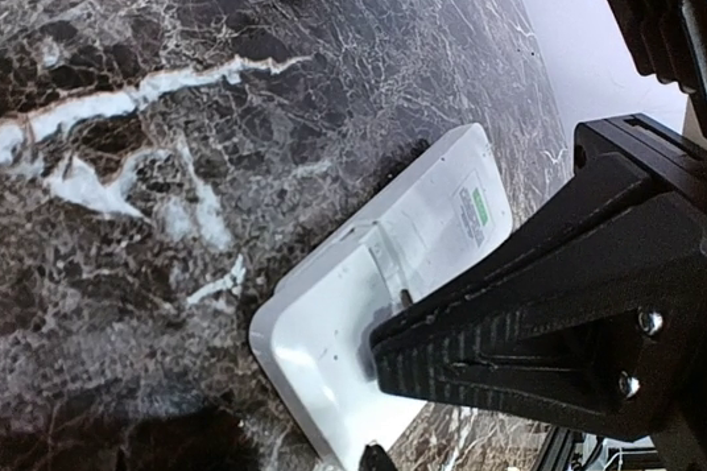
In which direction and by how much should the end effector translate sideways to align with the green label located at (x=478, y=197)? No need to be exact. I'd say 7cm to the right.
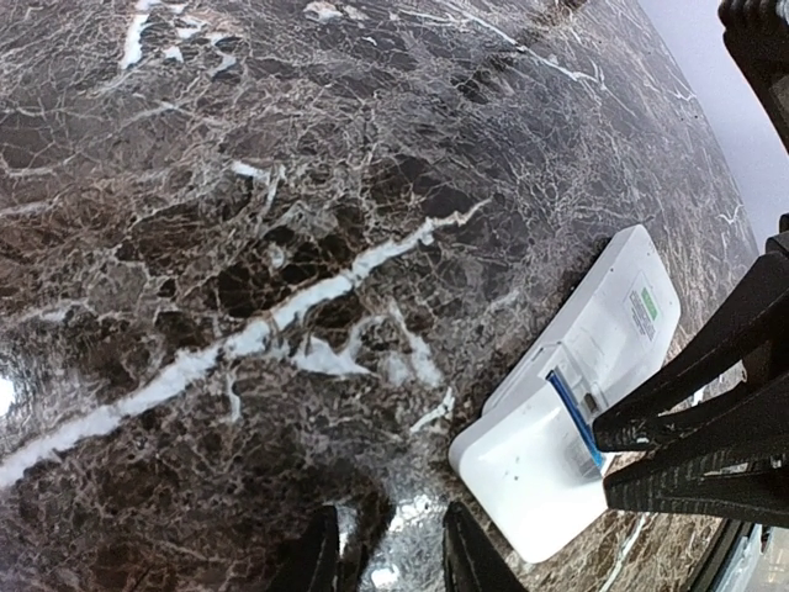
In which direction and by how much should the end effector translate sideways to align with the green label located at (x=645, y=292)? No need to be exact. I'd say 11cm to the right.
